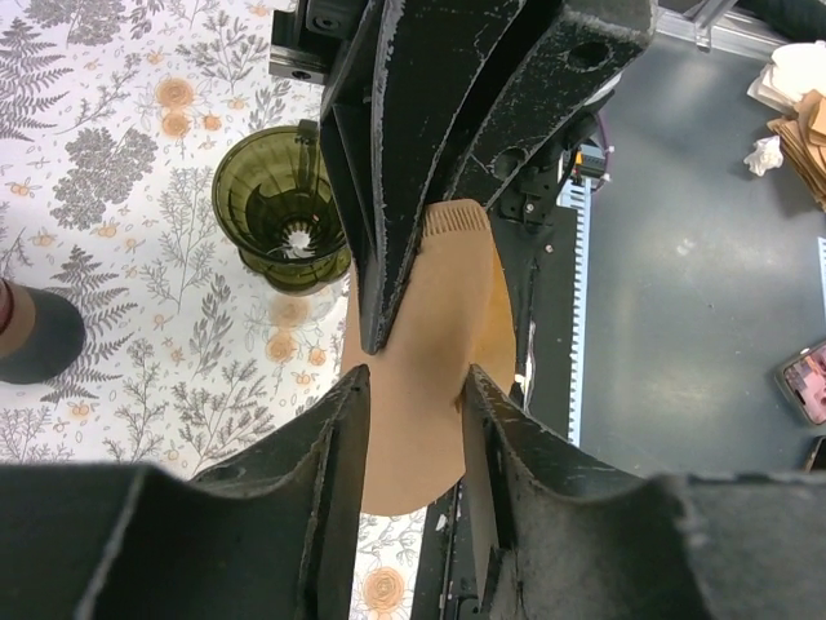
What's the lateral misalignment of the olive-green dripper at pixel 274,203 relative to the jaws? left 11.1 centimetres
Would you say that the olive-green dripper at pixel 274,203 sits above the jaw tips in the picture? yes
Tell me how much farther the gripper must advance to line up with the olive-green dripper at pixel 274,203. 23.7 centimetres
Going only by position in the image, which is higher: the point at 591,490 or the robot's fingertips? the robot's fingertips
